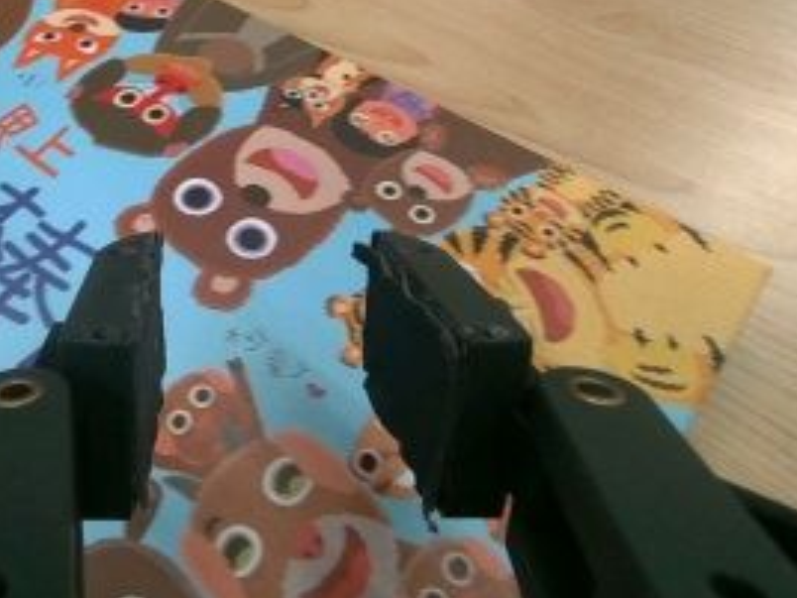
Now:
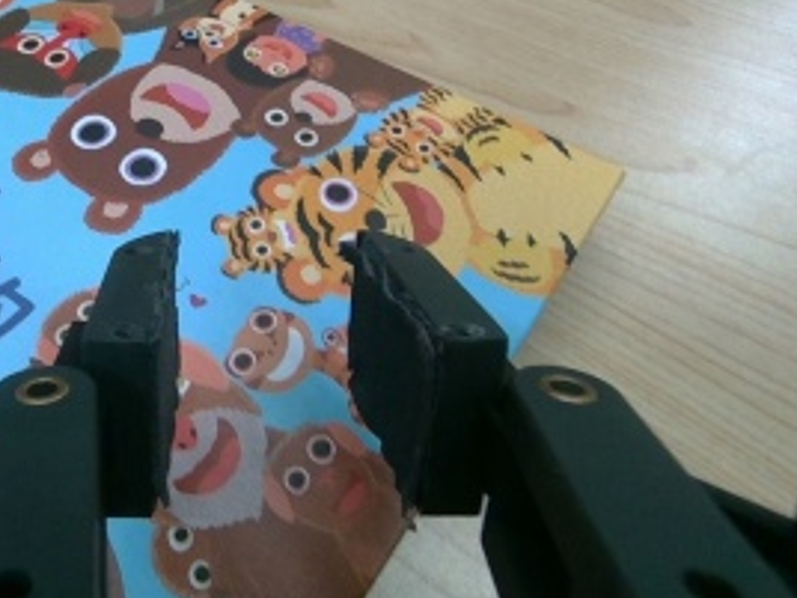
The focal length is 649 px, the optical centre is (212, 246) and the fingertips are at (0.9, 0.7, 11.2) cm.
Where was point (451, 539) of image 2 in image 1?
out of view
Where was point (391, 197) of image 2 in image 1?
[515, 286]
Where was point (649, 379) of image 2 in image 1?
[796, 496]
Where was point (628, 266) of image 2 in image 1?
[777, 372]
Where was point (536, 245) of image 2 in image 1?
[679, 348]
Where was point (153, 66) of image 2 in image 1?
[256, 128]
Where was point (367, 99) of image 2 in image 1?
[484, 175]
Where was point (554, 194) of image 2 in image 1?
[694, 291]
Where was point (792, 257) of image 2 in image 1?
out of view
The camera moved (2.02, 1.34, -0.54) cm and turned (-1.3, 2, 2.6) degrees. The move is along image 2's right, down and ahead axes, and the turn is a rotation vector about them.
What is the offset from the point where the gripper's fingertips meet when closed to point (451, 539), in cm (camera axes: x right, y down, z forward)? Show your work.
Match in image 1: out of view, so can't triangulate
Depth by eye ≈ 12.5 cm
Right of the camera = (x - centre x) · depth / focal length = (451 - 212) · 12.5 / 649 = 4.6 cm
Down from the camera = (y - centre y) · depth / focal length = (539 - 246) · 12.5 / 649 = 5.6 cm
Offset = (right, down, depth) - fingertips = (4.6, 5.6, 12.5) - (0.9, 0.7, 11.2) = (3.7, 4.9, 1.3) cm
Between the fingers? no
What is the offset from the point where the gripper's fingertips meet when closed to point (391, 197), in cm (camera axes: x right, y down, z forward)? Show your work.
Match in image 1: (515, 286)
Lens distortion: small
Corrected for the turn = (515, 286) rotated by (1.3, -2, -2.6) degrees = (489, 258)
Parallax in x = 489 - 391 = 98 px
Pixels from centre = 489 - 212 = 277 px
Depth = (focal length · move right - pixels from centre · move ahead) / parallax = (649 · 2.02 - 277 · (-0.54)) / 98 = (1310.98 - (-149.58)) / 98 = 1460.56 / 98 = 14.9 cm
Right of the camera = (x - centre x) · depth / focal length = (391 - 212) · 14.9 / 649 = 4.1 cm
Down from the camera = (y - centre y) · depth / focal length = (197 - 246) · 14.9 / 649 = -1.1 cm
Offset = (right, down, depth) - fingertips = (4.1, -1.1, 14.9) - (0.9, 0.7, 11.2) = (3.2, -1.8, 3.7) cm
Between the fingers? no
